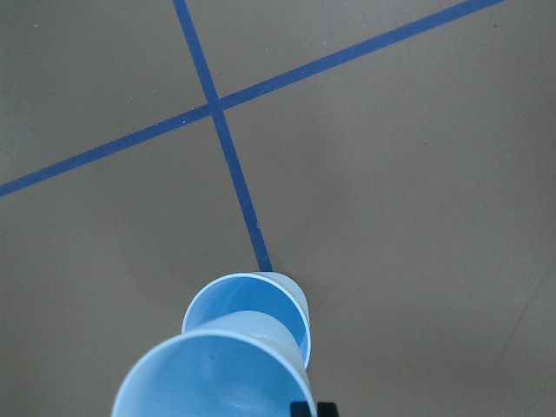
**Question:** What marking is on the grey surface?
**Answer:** Crossing blue lines

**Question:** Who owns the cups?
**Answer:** Can't tell from the photo

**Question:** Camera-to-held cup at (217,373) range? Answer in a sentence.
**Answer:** It's roughly 220 millimetres from the lens.

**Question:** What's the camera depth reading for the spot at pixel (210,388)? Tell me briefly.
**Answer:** 216 millimetres, roughly.

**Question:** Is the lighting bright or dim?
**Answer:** The lighting is fairly dim.

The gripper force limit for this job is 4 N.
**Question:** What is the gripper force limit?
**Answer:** The gripper force limit is 4 N.

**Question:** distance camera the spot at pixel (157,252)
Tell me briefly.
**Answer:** Somewhere near 330 millimetres.

